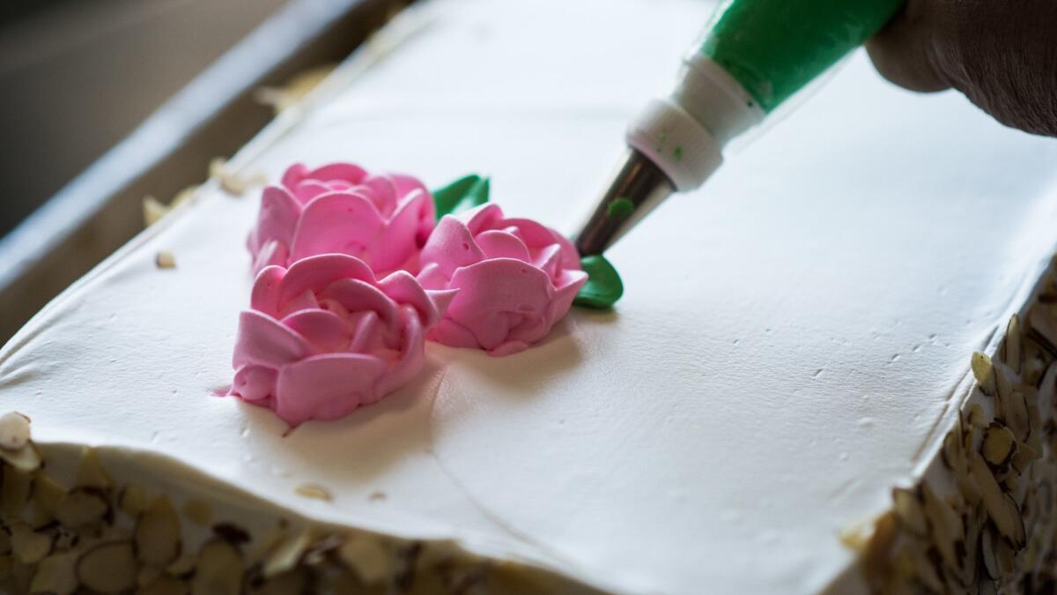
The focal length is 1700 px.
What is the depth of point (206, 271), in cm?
37.7
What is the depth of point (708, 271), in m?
0.38
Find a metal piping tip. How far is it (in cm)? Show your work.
Location: (624, 204)
Edge pixels: (580, 254), (655, 165)
Apparent span = √((655 − 580)² + (254 − 165)²) = 116 px
Real span ≈ 2.6 cm
Distance = focal length × real span ÷ apparent span = 1700 × 2.6 ÷ 116 = 38.1 cm
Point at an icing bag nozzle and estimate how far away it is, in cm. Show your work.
Location: (651, 170)
Edge pixels: (581, 254), (696, 119)
Apparent span = √((696 − 581)² + (254 − 119)²) = 177 px
Real span ≈ 3.9 cm
Distance = focal length × real span ÷ apparent span = 1700 × 3.9 ÷ 177 = 37.5 cm
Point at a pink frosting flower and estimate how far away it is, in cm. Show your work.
Location: (331, 337)
Edge pixels: (233, 367), (451, 296)
Apparent span = √((451 − 233)² + (367 − 296)²) = 229 px
Real span ≈ 4.4 cm
Distance = focal length × real span ÷ apparent span = 1700 × 4.4 ÷ 229 = 32.7 cm
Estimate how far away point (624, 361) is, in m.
0.34
